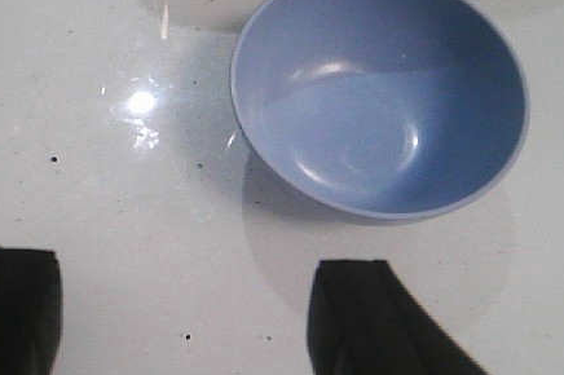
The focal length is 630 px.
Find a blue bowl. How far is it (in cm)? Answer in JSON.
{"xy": [378, 91], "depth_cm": 35.0}
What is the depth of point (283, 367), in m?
0.293
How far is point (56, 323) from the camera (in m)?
0.110
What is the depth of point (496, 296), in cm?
30.5
